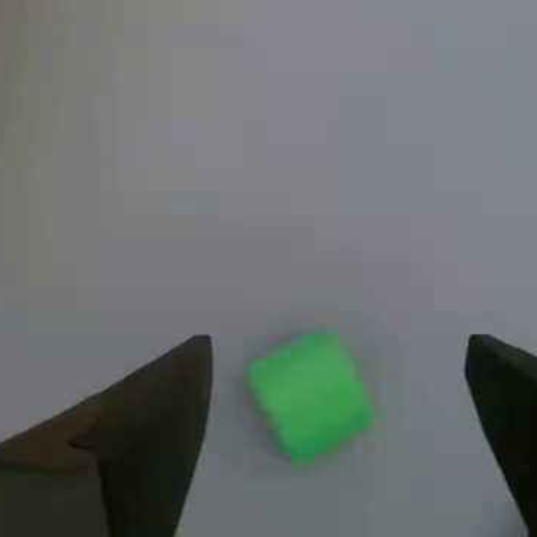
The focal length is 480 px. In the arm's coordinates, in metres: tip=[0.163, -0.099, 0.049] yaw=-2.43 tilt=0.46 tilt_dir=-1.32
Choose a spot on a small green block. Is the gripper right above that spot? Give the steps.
Small green block: at (309, 396)
Spot straight below the gripper: (288, 332)
Offset right in the image ≈ 0.002 m
Offset up in the image ≈ -0.018 m
Image right, in the arm's axes = (cos(yaw), sin(yaw)) = (cos(-2.43), sin(-2.43)) = (-0.757, -0.653)
Image up, in the arm's axes = (-sin(yaw), cos(yaw)) = (0.653, -0.757)
Move = offset right · image right + offset up · image up = 0.002 · (-0.757, -0.653) + (-0.018) · (0.653, -0.757) = (-0.013, 0.012) m
New position = tip + move = (0.163, -0.099) + (-0.013, 0.012) = (0.150, -0.087) m
Distance to move = √((-0.013)² + 0.012²) = 0.018 m
Lined up (within 0.02 m)? 0.018 < 0.02, so yes
